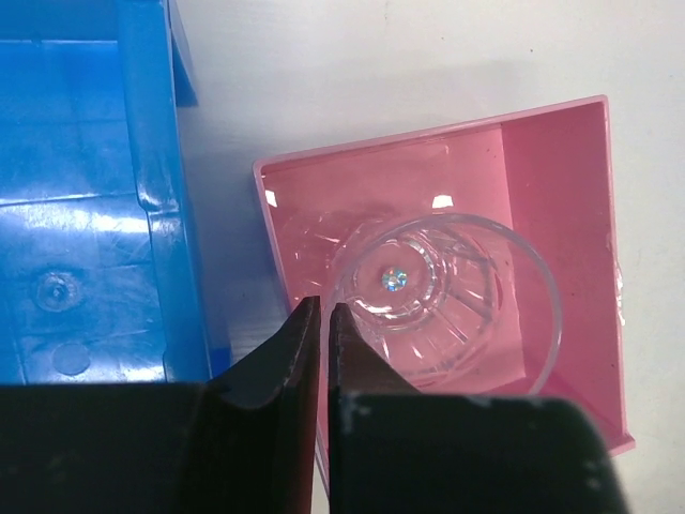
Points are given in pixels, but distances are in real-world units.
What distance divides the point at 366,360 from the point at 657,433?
0.34 m

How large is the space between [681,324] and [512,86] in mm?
217

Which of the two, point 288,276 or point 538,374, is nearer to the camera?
point 288,276

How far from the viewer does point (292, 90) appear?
0.21 meters

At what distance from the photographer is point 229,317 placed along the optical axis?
8.66 inches

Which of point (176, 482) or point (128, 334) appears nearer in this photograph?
point (176, 482)

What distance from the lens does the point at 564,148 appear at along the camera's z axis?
19.5 cm

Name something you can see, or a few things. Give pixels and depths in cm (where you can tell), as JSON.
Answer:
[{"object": "pink box", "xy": [557, 214], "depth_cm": 21.1}, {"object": "blue compartmented bin", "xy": [161, 214], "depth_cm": 10.5}, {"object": "clear cup", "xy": [450, 296]}]

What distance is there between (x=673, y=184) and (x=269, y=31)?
0.28 meters

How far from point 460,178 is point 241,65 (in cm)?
12.9

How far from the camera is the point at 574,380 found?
0.23m

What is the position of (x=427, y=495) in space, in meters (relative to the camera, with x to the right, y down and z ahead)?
(0.006, 0.016, 0.029)

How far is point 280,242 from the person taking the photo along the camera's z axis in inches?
8.51

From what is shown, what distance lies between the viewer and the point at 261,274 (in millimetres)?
220

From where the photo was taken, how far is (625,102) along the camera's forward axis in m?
0.26

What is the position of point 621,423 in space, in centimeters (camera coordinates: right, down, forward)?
(13.6, 7.8, 20.1)

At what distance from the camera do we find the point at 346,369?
0.280ft

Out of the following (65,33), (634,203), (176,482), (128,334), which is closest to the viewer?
(176,482)
